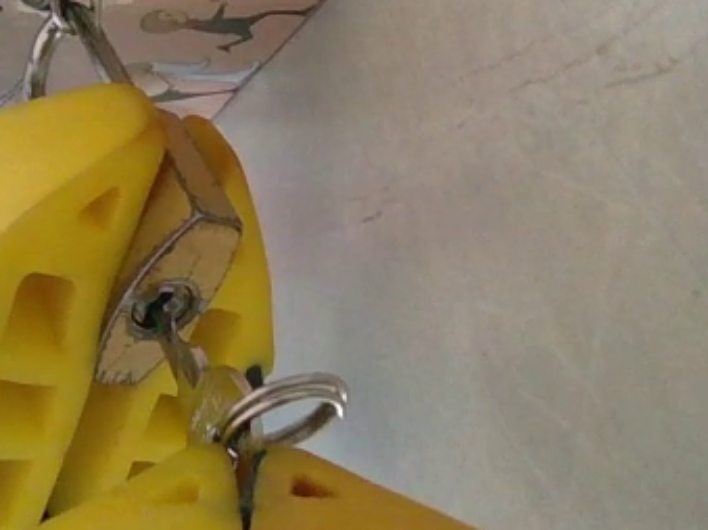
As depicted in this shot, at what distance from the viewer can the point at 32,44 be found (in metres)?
0.15

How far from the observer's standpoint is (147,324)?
10.8cm

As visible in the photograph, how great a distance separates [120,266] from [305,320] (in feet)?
0.33

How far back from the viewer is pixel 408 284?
0.15 meters

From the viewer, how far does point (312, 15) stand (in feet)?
0.59

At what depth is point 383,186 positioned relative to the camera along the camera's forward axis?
0.16 m

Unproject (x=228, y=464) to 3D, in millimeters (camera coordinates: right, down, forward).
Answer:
(-13, 21, 87)

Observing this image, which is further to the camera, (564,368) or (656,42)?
(564,368)

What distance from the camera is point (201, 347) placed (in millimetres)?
122

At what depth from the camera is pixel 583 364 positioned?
0.12m

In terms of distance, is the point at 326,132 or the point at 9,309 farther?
the point at 326,132

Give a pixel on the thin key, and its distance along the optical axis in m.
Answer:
[199, 376], 0.109 m

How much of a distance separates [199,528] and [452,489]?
0.08 meters

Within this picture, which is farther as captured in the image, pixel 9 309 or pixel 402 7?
pixel 402 7

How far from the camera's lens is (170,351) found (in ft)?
0.36

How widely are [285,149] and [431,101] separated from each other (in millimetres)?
68

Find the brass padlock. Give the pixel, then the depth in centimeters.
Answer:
(180, 272), 10.5 centimeters

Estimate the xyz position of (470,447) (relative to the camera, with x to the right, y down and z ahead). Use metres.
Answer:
(0.019, 0.030, 0.142)
